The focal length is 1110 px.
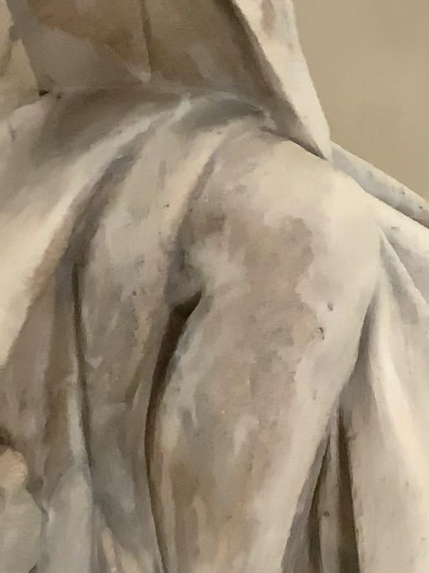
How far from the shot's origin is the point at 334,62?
3.90 m

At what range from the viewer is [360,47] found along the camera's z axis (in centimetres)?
388

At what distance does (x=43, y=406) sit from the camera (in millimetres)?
1573

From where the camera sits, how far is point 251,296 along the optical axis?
4.72ft

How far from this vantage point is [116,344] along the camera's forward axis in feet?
4.90

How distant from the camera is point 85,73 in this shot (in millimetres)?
1740

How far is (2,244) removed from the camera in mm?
1446

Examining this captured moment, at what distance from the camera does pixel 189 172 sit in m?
1.49

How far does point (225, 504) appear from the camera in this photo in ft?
4.85
